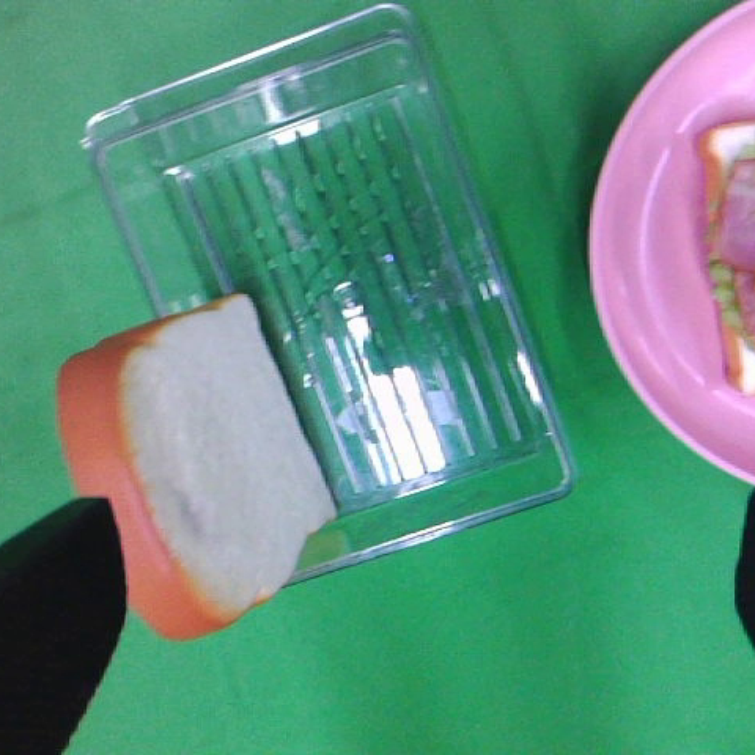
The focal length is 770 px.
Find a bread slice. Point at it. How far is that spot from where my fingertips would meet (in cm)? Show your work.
Where the fingertips would meet: pixel (429, 546), depth ≈ 12.1 cm
Bread slice: pixel (178, 425), depth ≈ 24.2 cm
Forward = object depth - fingertip depth = 24.2 - 12.1 = 12.1 cm
Right of the fingertips ≈ -7.8 cm
Down from the fingertips ≈ -0.6 cm
Straight-line distance = √(forward² + right² + down²) = √(12.1² + (-7.8)² + (-0.6)²) = 14.4 cm
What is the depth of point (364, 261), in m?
0.341
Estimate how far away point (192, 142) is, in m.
0.339
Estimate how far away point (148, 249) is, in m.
0.345
